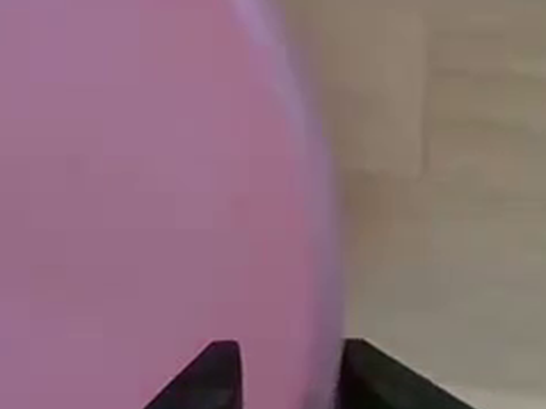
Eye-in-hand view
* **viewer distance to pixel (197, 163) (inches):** 5.8
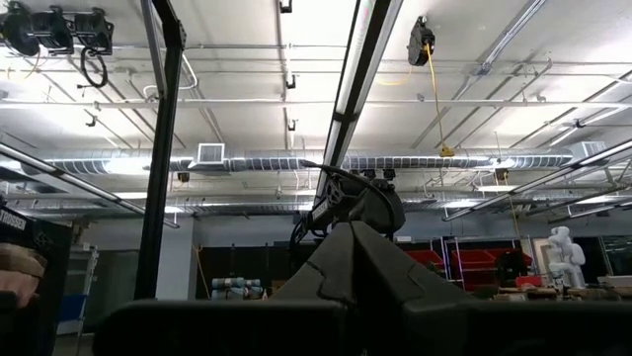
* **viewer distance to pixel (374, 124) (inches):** 146.9
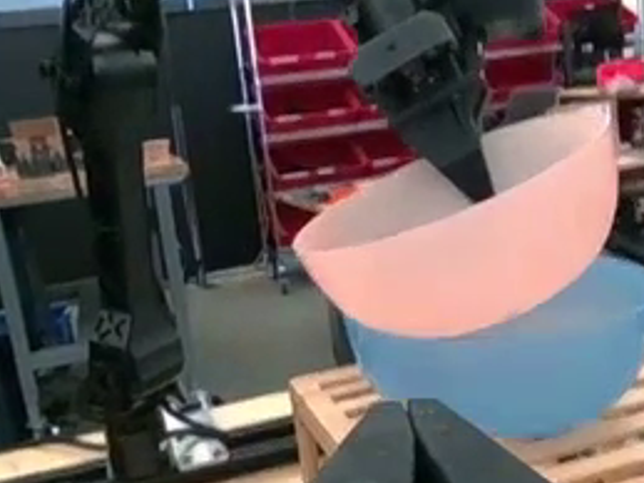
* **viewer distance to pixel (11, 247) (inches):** 111.0
